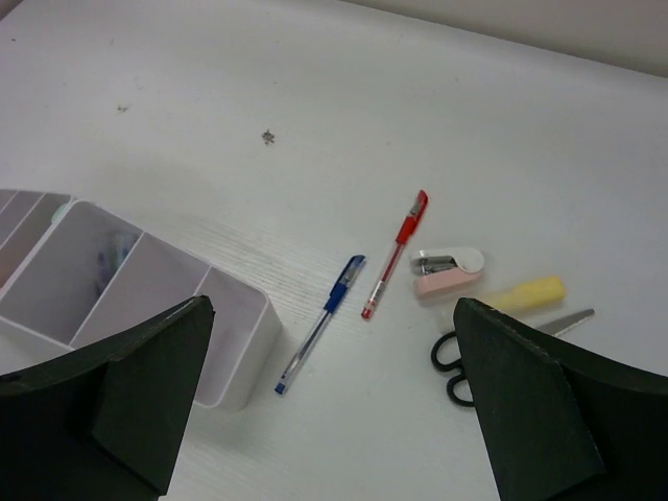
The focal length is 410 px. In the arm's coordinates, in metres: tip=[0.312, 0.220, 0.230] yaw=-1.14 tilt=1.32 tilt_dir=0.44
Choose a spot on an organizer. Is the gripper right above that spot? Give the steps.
Organizer: pixel (56, 310)
Spot straight below the gripper: (348, 392)
Error right in the picture ≈ -0.214 m
Error up in the picture ≈ 0.048 m
Picture right, in the arm's axes = (cos(yaw), sin(yaw)) = (cos(-1.14), sin(-1.14)) = (0.418, -0.909)
Picture up, in the arm's axes = (-sin(yaw), cos(yaw)) = (0.909, 0.418)
Move = error right × picture right + error up × picture up = -0.214 × (0.418, -0.909) + 0.048 × (0.909, 0.418) = (-0.046, 0.215) m
Target = tip + move = (0.312, 0.220) + (-0.046, 0.215) = (0.266, 0.435) m
Distance to move = √((-0.046)² + 0.215²) = 0.220 m
Lined up (within 0.02 m)? 0.220 ≥ 0.02, so no
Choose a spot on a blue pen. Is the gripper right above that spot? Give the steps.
Blue pen: pixel (344, 281)
Spot straight below the gripper: (348, 392)
Error right in the picture ≈ -0.001 m
Error up in the picture ≈ 0.100 m
Picture right, in the arm's axes = (cos(yaw), sin(yaw)) = (cos(-1.14), sin(-1.14)) = (0.418, -0.909)
Picture up, in the arm's axes = (-sin(yaw), cos(yaw)) = (0.909, 0.418)
Move = error right × picture right + error up × picture up = -0.001 × (0.418, -0.909) + 0.100 × (0.909, 0.418) = (0.090, 0.043) m
Target = tip + move = (0.312, 0.220) + (0.090, 0.043) = (0.402, 0.263) m
Distance to move = √(0.090² + 0.043²) = 0.100 m
Lined up (within 0.02 m)? 0.100 ≥ 0.02, so no
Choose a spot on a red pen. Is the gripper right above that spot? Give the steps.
Red pen: pixel (411, 221)
Spot straight below the gripper: (348, 392)
Error right in the picture ≈ 0.067 m
Error up in the picture ≈ 0.161 m
Picture right, in the arm's axes = (cos(yaw), sin(yaw)) = (cos(-1.14), sin(-1.14)) = (0.418, -0.909)
Picture up, in the arm's axes = (-sin(yaw), cos(yaw)) = (0.909, 0.418)
Move = error right × picture right + error up × picture up = 0.067 × (0.418, -0.909) + 0.161 × (0.909, 0.418) = (0.174, 0.006) m
Target = tip + move = (0.312, 0.220) + (0.174, 0.006) = (0.486, 0.226) m
Distance to move = √(0.174² + 0.006²) = 0.174 m
Lined up (within 0.02 m)? 0.174 ≥ 0.02, so no
